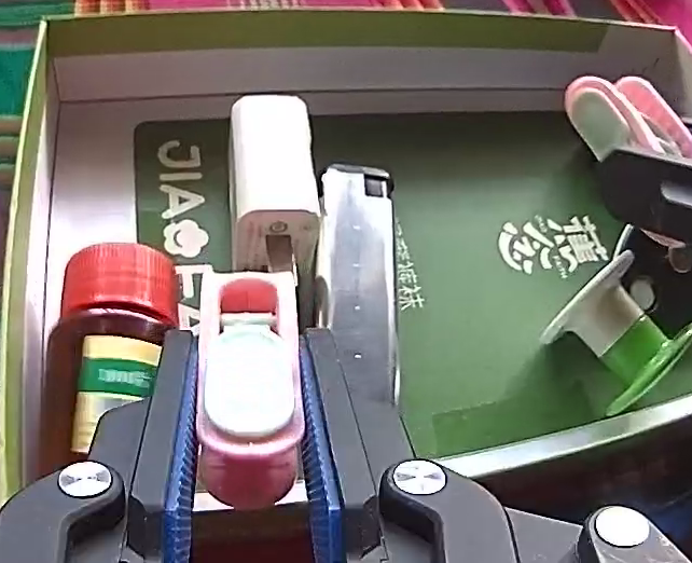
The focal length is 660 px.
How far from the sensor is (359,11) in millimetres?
198

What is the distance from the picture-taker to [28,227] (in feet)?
0.469

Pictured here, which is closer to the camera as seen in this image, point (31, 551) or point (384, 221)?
point (31, 551)

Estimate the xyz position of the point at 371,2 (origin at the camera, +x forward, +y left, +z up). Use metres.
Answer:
(0.266, -0.013, 0.117)

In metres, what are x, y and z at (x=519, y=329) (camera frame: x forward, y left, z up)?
(0.185, -0.049, -0.014)

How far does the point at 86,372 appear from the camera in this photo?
0.121m

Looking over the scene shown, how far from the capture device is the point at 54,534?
68mm

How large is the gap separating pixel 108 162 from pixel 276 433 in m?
0.123

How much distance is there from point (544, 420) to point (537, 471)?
4.0 centimetres

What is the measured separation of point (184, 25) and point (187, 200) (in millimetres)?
54

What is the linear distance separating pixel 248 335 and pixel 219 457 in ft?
0.075

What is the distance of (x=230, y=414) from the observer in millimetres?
98

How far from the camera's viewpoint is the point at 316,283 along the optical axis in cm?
17.1

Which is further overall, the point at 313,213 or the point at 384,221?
the point at 384,221

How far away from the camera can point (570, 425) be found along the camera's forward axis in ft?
0.564

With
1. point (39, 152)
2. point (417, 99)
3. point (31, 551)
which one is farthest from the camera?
point (417, 99)

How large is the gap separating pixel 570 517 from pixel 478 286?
0.071 meters

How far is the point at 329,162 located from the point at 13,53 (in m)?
0.122

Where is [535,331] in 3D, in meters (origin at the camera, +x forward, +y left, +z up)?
(0.185, -0.054, -0.015)

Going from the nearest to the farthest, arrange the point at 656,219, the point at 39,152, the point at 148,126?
the point at 656,219 → the point at 39,152 → the point at 148,126

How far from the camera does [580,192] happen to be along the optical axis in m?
0.220

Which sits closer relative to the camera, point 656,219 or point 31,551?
point 31,551

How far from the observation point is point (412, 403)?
6.55 inches
